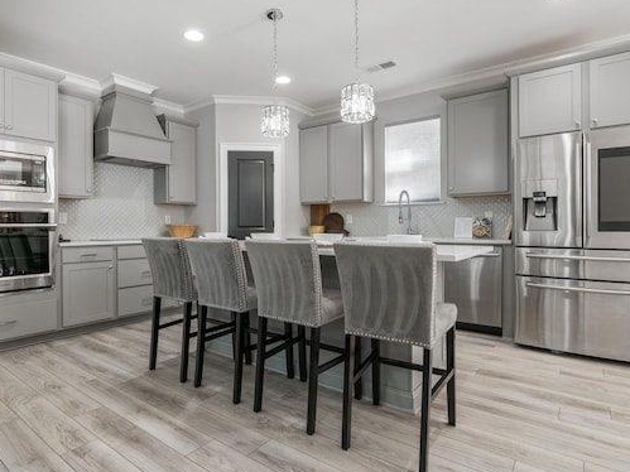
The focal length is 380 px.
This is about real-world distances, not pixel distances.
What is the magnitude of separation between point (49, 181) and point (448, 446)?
3633 millimetres

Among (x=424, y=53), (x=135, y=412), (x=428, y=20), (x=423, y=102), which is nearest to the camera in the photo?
(x=135, y=412)

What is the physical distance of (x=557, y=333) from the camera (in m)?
3.27

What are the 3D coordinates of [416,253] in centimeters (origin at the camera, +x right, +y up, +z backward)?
(41, -7, -163)

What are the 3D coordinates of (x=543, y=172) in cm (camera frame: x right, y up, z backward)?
(187, 53, -328)

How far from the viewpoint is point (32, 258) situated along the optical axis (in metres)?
3.19

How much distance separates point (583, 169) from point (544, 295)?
1049 millimetres

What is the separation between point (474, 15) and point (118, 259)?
12.9 ft

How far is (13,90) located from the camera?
302cm

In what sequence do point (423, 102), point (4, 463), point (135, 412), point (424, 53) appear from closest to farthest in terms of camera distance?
point (4, 463), point (135, 412), point (424, 53), point (423, 102)

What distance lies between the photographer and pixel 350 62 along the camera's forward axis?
3810 mm

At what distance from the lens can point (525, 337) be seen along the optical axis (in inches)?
134

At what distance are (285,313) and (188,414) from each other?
803 mm

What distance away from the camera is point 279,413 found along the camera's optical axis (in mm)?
2176

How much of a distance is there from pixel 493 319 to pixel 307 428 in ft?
8.10

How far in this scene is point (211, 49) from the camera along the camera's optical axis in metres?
3.43

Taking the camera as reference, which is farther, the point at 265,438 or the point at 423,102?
the point at 423,102

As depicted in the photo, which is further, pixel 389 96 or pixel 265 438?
pixel 389 96

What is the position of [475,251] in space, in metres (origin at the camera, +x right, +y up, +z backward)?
(0.85, -0.08, -2.11)

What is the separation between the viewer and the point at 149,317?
171 inches

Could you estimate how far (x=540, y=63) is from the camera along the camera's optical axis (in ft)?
10.9

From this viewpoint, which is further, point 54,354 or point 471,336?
point 471,336

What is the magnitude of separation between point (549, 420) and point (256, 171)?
378 centimetres
